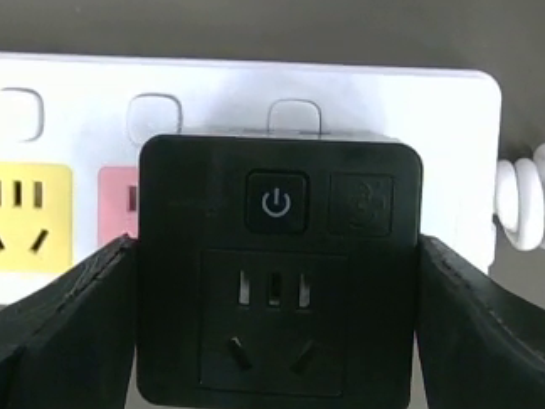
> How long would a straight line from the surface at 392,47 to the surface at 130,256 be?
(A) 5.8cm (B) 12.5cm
B
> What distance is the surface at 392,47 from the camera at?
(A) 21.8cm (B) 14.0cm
A
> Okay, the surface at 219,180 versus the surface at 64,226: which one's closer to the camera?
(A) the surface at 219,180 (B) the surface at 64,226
A
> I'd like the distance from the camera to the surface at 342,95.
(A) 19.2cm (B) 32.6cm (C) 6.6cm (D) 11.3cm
A
